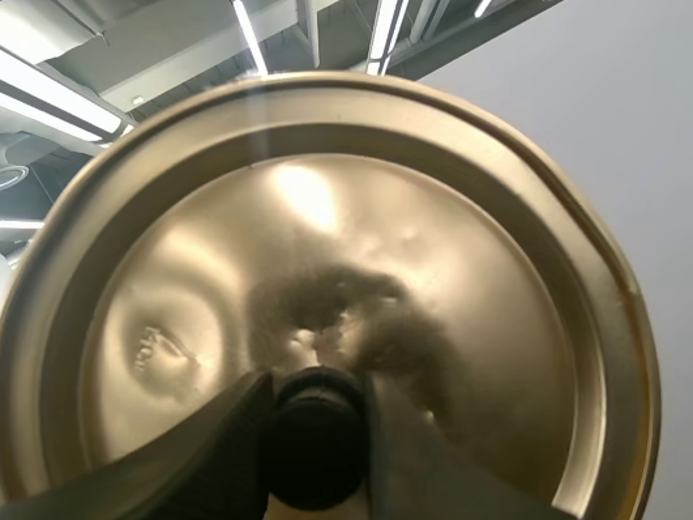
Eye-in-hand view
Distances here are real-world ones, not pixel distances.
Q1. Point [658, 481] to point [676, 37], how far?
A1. The distance is about 17.0 in.

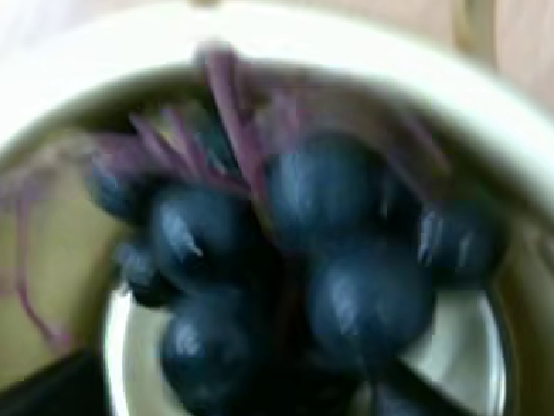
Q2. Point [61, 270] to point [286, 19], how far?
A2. The distance is about 3.7 in.

